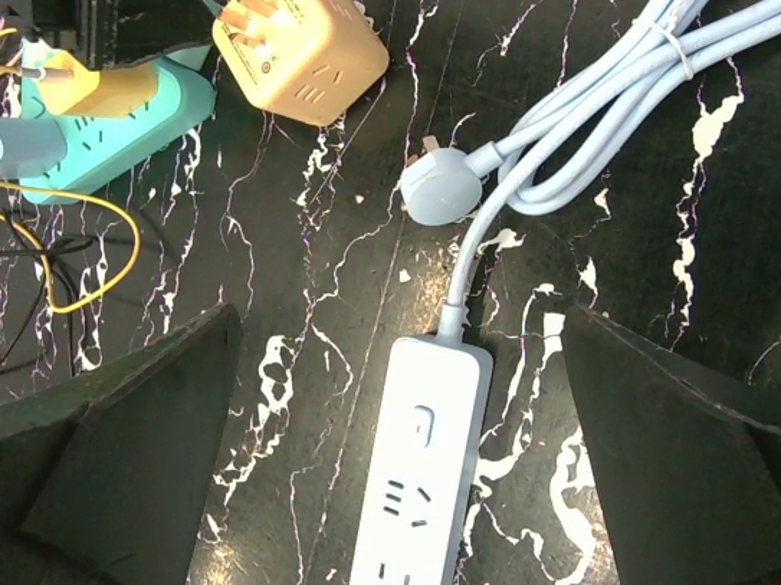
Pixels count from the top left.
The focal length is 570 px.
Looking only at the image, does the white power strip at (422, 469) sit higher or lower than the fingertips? Lower.
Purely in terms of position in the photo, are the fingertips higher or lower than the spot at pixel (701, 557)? Higher.
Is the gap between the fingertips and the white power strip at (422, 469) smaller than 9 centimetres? No.
